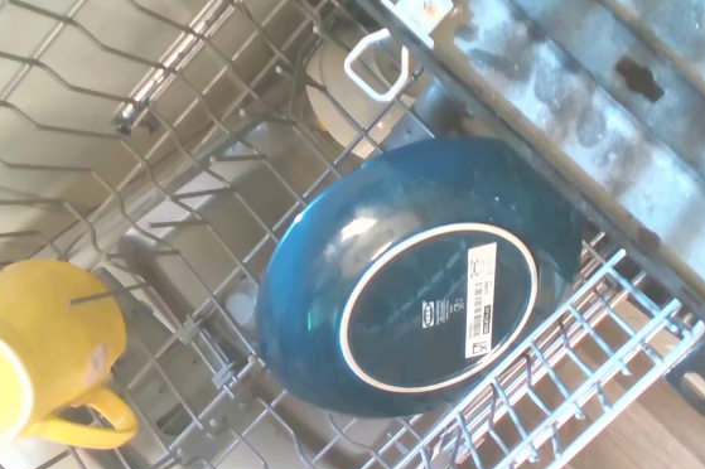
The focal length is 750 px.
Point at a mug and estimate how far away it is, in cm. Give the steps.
Position in the image: (47, 356)
Endpoints: (63, 262), (63, 444)
Span in the image = 444 − 262 = 182 px
True span ≈ 12.8 cm
Depth = focal length × true span / span in the image = 750 × 12.8 / 182 = 52.7 cm
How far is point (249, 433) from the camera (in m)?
0.58
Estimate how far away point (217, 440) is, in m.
0.58
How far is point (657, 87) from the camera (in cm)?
28.5
